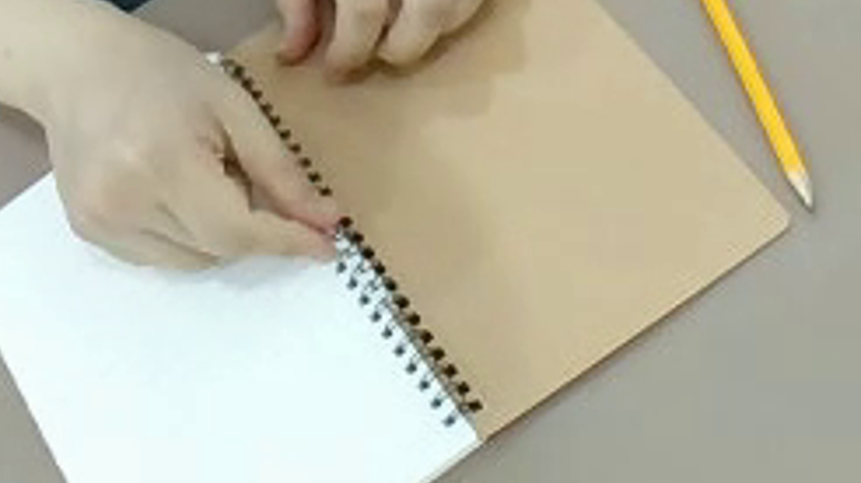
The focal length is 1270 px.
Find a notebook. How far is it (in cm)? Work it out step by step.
Position in the image: (540, 201)
Opposite edges: (57, 460), (634, 46)
Size in pixels = sqrt((634 - 57)^2 + (460 - 46)^2) = 710 px
Real size ≈ 28.1 cm
Distance from the camera = focal length * real size / size in pixels = 1270 * 28.1 / 710 = 50.3 cm
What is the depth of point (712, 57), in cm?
47.8
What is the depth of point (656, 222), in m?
0.46
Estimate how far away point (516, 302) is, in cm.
46.5
